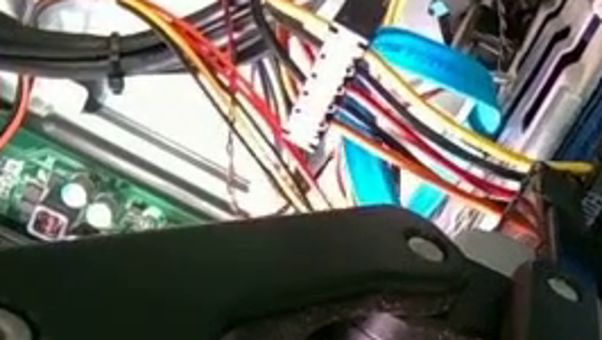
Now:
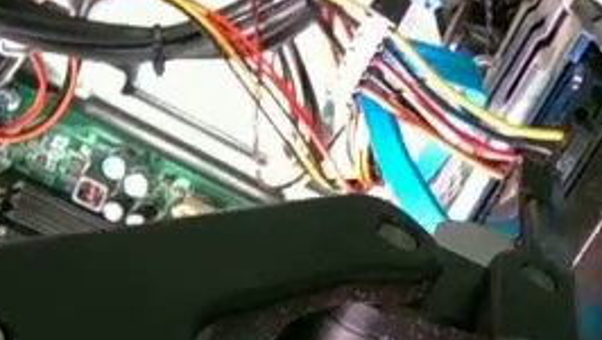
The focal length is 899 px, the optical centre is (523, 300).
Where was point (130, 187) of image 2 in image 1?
[92, 216]
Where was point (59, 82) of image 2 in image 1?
[11, 99]
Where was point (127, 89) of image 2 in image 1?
[91, 107]
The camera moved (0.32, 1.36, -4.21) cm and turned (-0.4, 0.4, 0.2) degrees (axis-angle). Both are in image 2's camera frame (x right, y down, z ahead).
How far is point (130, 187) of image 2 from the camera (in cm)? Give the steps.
In image 1: (92, 216)
Lens distortion: small
With the camera's turn undone = (92, 216) rotated by (0.4, -0.4, -0.2) degrees = (84, 211)
Shift in x = 84 - 130 = -46 px
Pixels from centre = 84 - 523 = -439 px
Depth = (focal length · move right - pixels from centre · move ahead) / shift = (899 · 0.32 - (-439) · (-4.21)) / (-46) = (287.68 - 1848.19) / (-46) = -1560.51 / (-46) = 33.9 cm
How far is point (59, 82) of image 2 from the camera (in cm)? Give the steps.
In image 1: (11, 99)
Lens distortion: too large to triangulate
Estimated depth ≈ 32.9 cm
